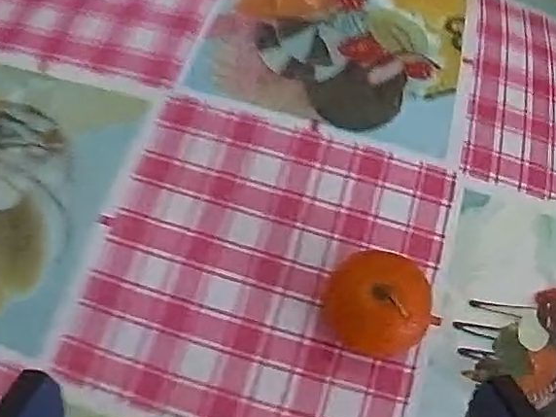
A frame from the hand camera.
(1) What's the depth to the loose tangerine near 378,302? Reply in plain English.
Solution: 0.187 m or so.
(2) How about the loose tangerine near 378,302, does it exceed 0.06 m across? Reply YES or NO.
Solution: NO
